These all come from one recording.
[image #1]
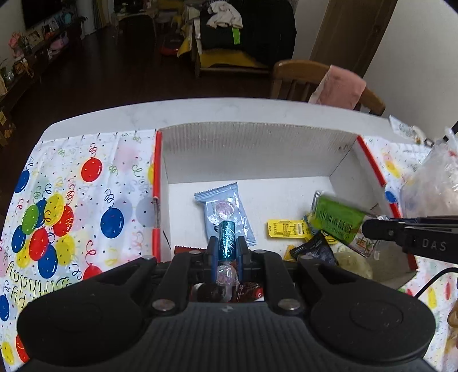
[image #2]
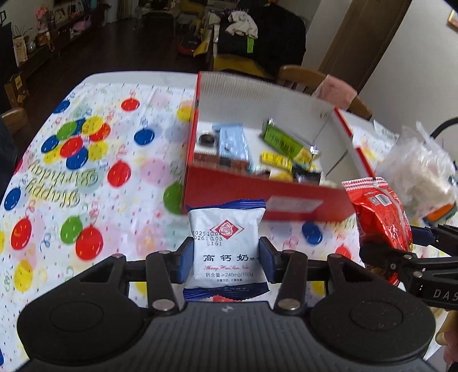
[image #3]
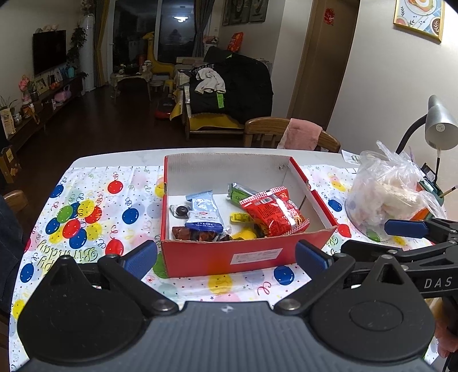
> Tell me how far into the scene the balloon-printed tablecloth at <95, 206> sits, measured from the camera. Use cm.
42.4cm
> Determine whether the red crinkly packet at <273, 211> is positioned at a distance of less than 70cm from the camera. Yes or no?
yes
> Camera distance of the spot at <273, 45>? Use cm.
179.4cm
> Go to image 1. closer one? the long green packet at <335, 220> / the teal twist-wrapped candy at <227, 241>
the teal twist-wrapped candy
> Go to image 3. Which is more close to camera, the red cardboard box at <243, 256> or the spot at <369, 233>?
the red cardboard box at <243, 256>
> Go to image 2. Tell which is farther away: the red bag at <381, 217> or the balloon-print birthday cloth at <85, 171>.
the balloon-print birthday cloth
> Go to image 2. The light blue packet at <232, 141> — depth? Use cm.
36.9cm
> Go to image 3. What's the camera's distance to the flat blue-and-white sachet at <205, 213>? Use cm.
40.6cm
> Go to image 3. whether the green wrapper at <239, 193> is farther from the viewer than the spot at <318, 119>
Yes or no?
no
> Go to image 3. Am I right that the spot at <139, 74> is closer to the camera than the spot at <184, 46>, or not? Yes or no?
yes
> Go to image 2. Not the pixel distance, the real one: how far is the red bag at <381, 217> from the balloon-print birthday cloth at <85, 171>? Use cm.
38.5cm
